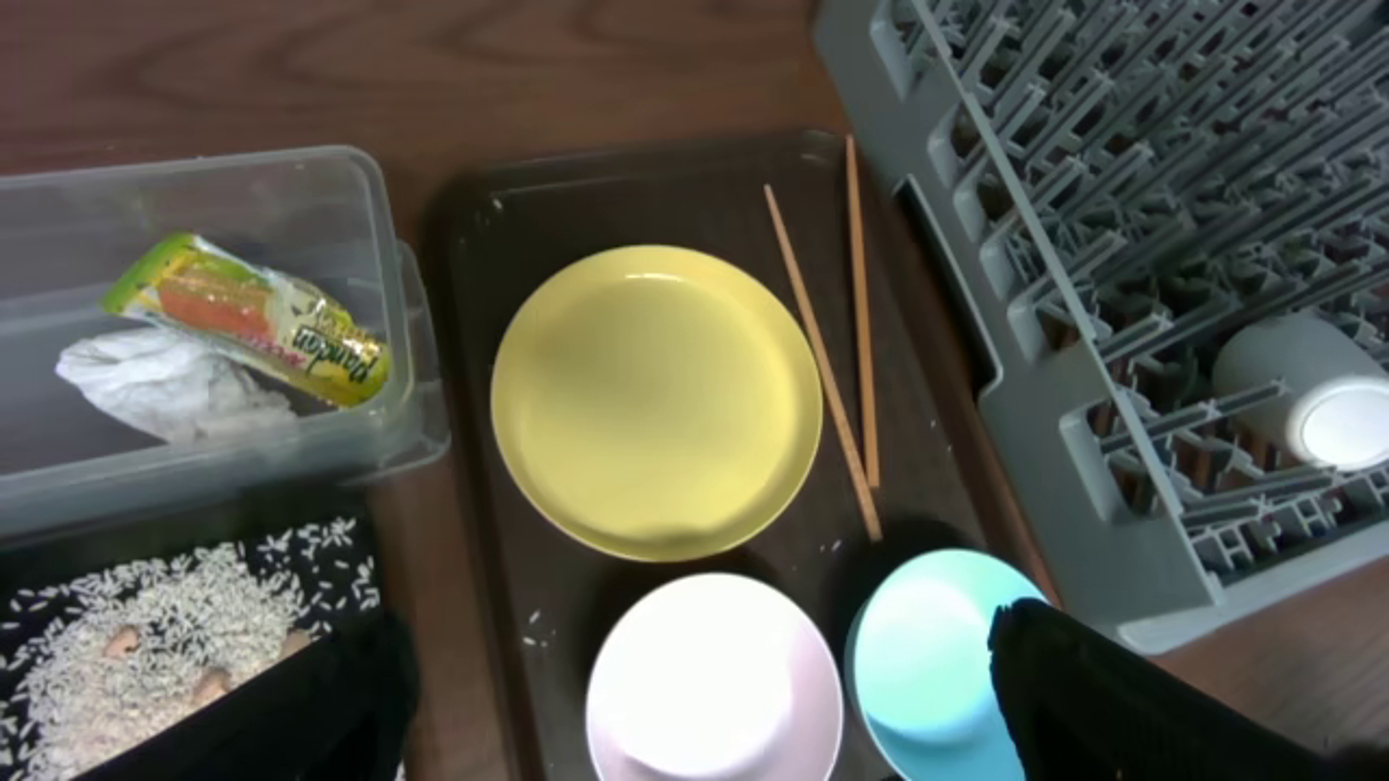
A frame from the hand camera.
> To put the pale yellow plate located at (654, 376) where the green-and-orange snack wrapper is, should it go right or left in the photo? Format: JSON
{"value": "left"}
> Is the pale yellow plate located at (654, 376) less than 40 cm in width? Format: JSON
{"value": true}
